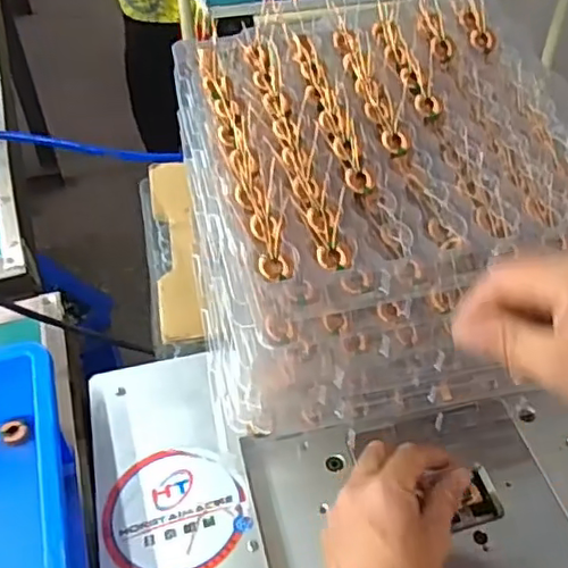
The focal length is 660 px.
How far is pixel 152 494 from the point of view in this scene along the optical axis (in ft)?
1.55

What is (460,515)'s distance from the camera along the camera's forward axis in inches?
18.65

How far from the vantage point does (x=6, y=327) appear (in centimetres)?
67.7

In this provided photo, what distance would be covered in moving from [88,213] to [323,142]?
1621mm

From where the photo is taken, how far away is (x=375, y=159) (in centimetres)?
46.7

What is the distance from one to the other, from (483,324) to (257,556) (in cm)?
22.4

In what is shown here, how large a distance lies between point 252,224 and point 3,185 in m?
0.47

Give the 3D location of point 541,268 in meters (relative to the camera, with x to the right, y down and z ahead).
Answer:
(0.128, -0.007, 0.313)

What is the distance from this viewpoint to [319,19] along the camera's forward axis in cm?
54.8

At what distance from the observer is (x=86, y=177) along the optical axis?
1958 millimetres

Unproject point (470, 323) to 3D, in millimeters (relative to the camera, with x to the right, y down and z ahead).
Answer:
(102, 22, 345)

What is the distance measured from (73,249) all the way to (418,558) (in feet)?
5.72

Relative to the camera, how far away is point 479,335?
0.34 metres

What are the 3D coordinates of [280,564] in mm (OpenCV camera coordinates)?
(0, 192, 447)

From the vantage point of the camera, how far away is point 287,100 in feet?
1.64

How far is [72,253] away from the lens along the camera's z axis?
1964 millimetres

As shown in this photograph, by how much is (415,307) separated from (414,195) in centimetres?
8.6

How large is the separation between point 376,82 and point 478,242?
0.16 m
